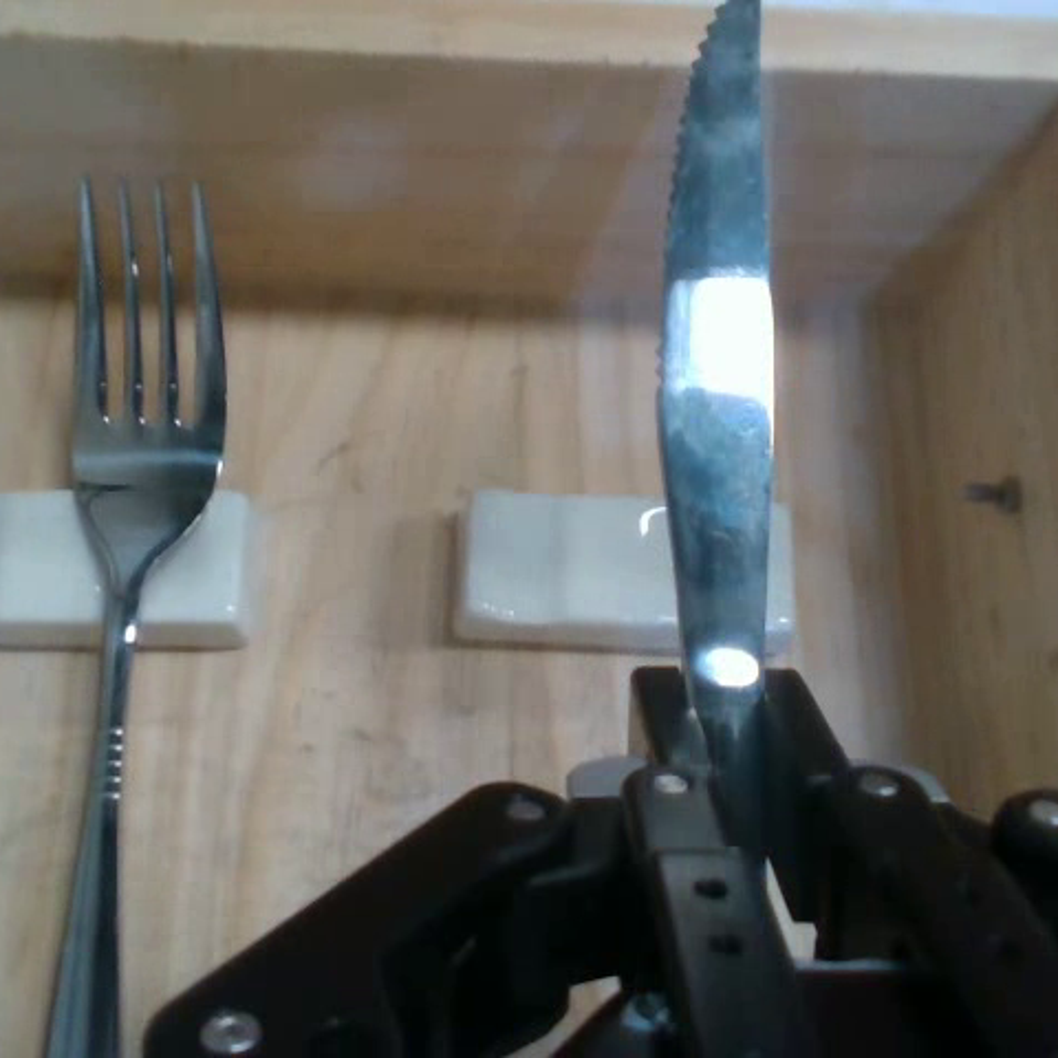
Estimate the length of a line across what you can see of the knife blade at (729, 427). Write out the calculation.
Physical size ≈ 1.4 cm
Endpoints: (660, 427), (772, 427)
Apparent size = 772 - 660 = 112 px
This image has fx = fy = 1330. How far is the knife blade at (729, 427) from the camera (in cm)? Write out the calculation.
Distance from the camera = focal length * physical size / apparent size = 1330 * 1.4 / 112 = 16.6 cm
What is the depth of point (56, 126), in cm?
27.9
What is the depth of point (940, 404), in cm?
31.6
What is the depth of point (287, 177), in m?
0.293
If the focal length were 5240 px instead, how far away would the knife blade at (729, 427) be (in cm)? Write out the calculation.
Distance from the camera = focal length * physical size / apparent size = 5240 * 1.4 / 112 = 65.5 cm
